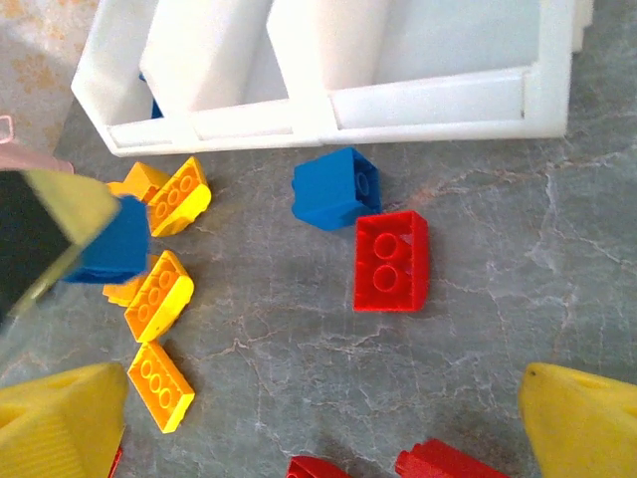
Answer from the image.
> is the small blue brick located at [336, 186] too far away for the fingertips if they can only reach 10in?
A: Yes
B: No
B
> State whether the fingertips appear to the right or left of the red lego located at [392, 241] in the image.
A: left
B: right
A
